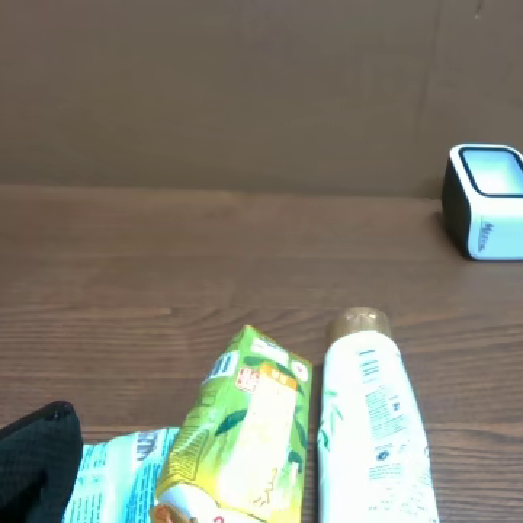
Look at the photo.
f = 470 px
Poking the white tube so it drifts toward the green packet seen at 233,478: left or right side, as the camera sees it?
Right.
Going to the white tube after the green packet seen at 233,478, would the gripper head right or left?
Right.
